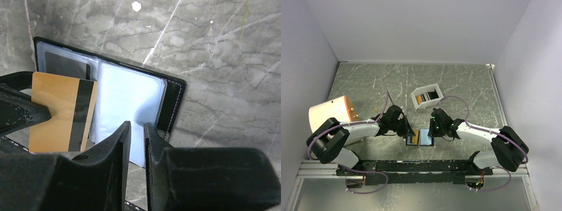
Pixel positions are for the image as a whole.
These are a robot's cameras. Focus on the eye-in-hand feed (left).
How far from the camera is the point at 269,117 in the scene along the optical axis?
0.12 metres

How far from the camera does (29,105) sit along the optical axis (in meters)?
0.14

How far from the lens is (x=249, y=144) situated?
13.5 centimetres

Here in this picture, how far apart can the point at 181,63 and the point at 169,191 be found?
113 millimetres

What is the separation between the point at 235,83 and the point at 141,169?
0.432ft

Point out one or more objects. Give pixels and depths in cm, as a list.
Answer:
- gold card [61,110]: 15.9 cm

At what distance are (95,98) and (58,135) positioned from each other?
0.05 metres

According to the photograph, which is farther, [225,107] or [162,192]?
[225,107]

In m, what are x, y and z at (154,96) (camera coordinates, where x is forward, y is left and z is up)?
(0.145, -0.009, 0.007)

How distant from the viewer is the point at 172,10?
0.392ft

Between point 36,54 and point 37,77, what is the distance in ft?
0.18

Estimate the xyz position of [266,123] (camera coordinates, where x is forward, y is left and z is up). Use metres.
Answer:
(0.124, -0.089, -0.014)

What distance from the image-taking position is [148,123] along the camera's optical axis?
0.14 meters

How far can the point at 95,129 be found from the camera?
0.18 m

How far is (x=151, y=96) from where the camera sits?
0.15 metres

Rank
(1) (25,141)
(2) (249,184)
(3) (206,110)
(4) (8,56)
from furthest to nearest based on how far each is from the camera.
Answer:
(1) (25,141) → (4) (8,56) → (3) (206,110) → (2) (249,184)

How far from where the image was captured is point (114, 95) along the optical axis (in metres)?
0.16

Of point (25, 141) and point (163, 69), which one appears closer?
point (163, 69)
